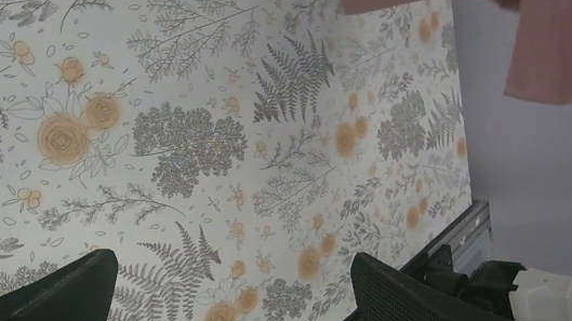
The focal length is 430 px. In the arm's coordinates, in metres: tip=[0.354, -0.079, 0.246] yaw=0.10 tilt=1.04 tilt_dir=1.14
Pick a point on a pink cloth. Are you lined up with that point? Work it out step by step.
Pink cloth: pixel (548, 44)
Where the gripper would land if it went straight down: (37, 222)
Offset right in the image ~ 0.259 m
Offset up in the image ~ 0.125 m
Image right, in the arm's axes = (cos(yaw), sin(yaw)) = (cos(0.10), sin(0.10)) = (0.995, 0.100)
Image up, in the arm's axes = (-sin(yaw), cos(yaw)) = (-0.100, 0.995)
Move = offset right * image right + offset up * image up = 0.259 * (0.995, 0.100) + 0.125 * (-0.100, 0.995) = (0.245, 0.150) m
New position = tip + move = (0.354, -0.079) + (0.245, 0.150) = (0.599, 0.071) m
Length of the move = sqrt(0.245**2 + 0.150**2) = 0.287 m
Lined up (within 0.02 m)? 0.287 >= 0.02, so no
